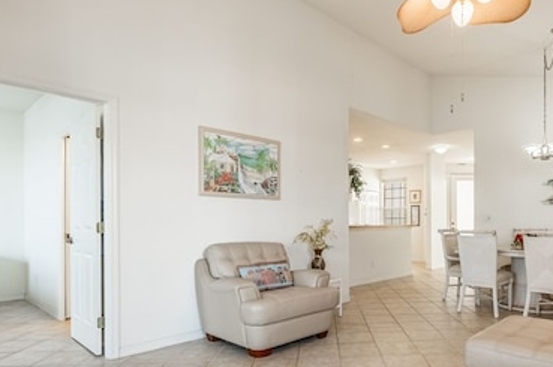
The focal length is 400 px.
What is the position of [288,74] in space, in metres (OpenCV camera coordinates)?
(0.18, -1.16, 4.51)

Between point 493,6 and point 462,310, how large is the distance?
10.6ft

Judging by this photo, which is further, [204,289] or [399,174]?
[399,174]

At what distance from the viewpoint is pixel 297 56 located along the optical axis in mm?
4608

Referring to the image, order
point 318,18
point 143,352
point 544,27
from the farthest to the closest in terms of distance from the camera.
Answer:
point 318,18 → point 544,27 → point 143,352

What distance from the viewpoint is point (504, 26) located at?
13.3ft

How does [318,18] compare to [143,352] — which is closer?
[143,352]

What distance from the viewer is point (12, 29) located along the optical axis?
3039 millimetres

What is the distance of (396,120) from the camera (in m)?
5.71

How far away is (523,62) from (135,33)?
14.9ft

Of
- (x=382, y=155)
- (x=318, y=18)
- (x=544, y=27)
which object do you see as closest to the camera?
(x=544, y=27)

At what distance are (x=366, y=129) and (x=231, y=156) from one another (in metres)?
2.98

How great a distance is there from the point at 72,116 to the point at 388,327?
3.75m

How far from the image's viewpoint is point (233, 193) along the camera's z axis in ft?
13.0

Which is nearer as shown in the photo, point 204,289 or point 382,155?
point 204,289

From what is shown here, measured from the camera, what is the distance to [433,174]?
8162 mm

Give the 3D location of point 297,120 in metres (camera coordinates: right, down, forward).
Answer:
(0.28, -0.68, 4.56)

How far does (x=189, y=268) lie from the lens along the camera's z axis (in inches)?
144

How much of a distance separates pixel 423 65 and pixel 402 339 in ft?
14.0

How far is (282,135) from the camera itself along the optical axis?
4.40m

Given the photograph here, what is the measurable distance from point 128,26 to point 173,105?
641 millimetres

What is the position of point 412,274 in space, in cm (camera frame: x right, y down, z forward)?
(263, 175, 716)

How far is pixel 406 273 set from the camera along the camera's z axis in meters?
7.04
